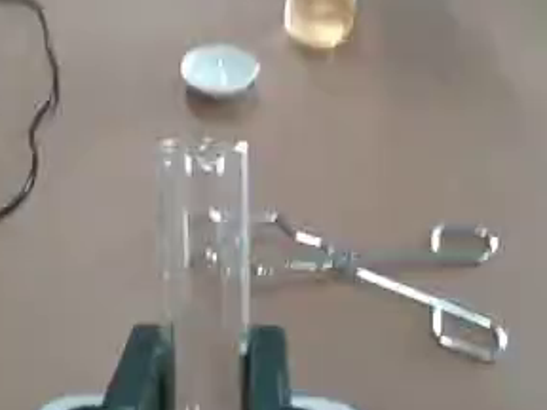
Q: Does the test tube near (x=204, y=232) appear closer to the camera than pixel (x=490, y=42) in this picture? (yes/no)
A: Yes
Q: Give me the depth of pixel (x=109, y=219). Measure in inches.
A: 22in
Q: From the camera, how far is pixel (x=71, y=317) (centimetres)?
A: 49cm
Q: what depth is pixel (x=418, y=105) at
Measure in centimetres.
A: 67cm
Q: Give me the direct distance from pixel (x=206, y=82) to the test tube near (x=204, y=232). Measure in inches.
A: 20in
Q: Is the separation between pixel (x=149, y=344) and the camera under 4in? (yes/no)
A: No
